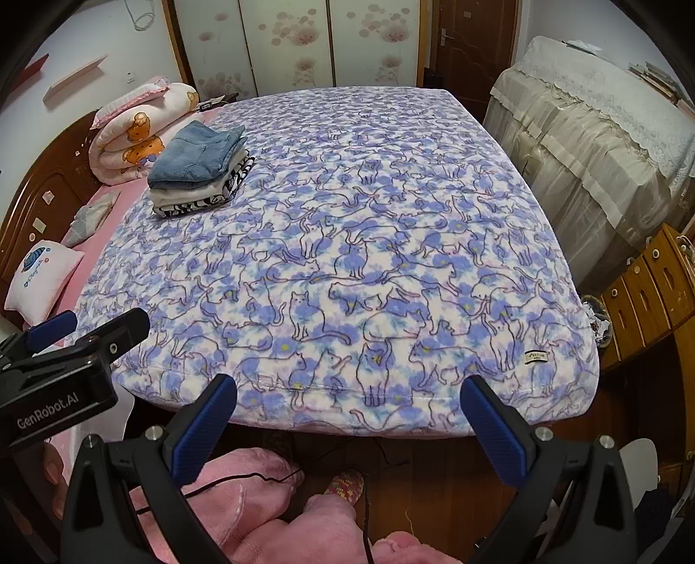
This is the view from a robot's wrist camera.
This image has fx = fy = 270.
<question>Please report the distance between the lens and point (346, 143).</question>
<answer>Point (346, 143) sits about 82.0 cm away.</answer>
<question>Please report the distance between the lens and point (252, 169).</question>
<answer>Point (252, 169) sits about 77.5 cm away.</answer>
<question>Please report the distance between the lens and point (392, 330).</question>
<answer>Point (392, 330) sits about 46.3 cm away.</answer>
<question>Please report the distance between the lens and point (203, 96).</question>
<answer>Point (203, 96) sits about 186.0 cm away.</answer>
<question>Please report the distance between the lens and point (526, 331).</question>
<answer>Point (526, 331) sits about 43.5 cm away.</answer>
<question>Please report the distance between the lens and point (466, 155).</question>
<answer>Point (466, 155) sits about 74.8 cm away.</answer>
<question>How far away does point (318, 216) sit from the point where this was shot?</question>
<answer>Its depth is about 62.2 cm.</answer>
